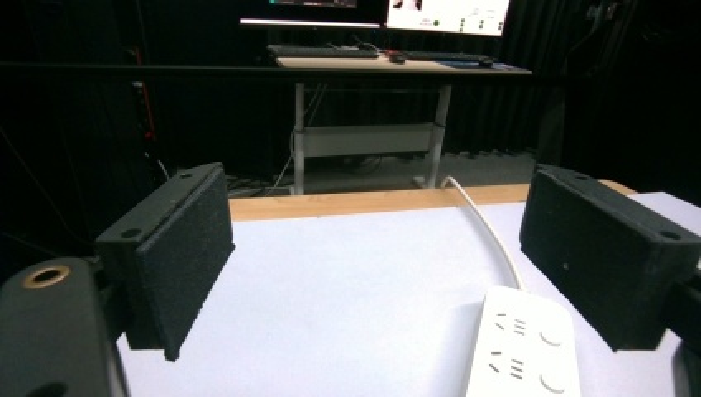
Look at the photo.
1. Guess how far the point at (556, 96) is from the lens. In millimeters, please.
approximately 1586 mm
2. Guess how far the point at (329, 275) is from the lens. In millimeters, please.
approximately 374 mm
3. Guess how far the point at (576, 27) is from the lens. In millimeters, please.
approximately 2543 mm
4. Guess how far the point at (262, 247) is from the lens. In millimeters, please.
approximately 410 mm
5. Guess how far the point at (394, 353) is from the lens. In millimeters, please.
approximately 291 mm
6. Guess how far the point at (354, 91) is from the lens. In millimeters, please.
approximately 2294 mm
